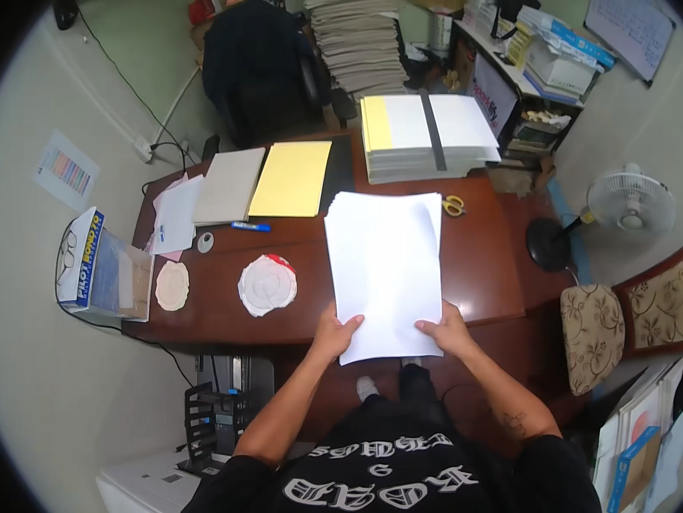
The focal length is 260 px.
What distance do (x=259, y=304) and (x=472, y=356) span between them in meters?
0.52

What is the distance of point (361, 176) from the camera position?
0.73 metres

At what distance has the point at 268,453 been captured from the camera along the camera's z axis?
0.31m

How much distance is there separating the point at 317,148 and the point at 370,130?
25.0cm

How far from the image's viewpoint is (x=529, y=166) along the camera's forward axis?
4.441 feet

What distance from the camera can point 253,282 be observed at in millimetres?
683

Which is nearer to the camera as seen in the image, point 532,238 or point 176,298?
point 176,298

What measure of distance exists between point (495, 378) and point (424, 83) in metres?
2.21

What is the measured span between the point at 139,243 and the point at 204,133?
2.452 feet

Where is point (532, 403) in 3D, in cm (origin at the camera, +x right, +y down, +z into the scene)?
(29.6, 23.2, 28.1)

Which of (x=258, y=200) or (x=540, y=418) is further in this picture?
(x=258, y=200)

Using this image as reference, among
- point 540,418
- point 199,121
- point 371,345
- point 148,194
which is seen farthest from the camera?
point 199,121

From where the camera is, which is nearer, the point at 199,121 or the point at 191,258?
the point at 191,258

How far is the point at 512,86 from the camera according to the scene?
0.93 metres

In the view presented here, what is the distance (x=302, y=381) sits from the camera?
0.40 m

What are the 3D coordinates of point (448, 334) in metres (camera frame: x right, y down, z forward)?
(0.180, 0.132, 0.404)

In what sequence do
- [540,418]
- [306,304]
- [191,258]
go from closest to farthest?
[540,418] → [306,304] → [191,258]

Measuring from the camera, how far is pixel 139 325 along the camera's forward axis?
0.72 m

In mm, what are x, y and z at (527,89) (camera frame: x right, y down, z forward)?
(922, -863, 867)

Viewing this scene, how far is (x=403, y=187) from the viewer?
28.04 inches

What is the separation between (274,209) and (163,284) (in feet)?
1.53

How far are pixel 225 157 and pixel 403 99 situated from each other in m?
0.63

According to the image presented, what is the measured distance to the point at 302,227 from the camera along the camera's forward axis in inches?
28.31
